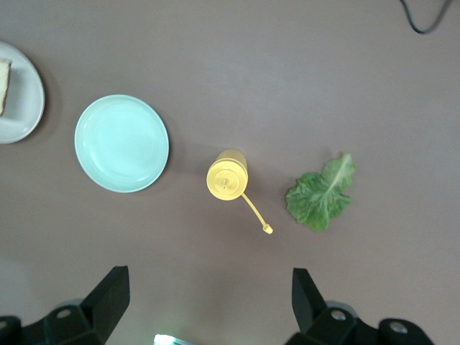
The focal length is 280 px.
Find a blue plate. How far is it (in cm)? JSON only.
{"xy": [122, 141], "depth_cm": 58.2}
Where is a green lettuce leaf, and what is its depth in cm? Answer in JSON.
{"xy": [315, 200], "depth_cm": 56.4}
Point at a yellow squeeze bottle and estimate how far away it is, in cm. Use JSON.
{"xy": [227, 175], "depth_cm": 41.3}
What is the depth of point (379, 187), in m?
0.568
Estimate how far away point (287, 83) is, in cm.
54.4
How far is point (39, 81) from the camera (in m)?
0.561
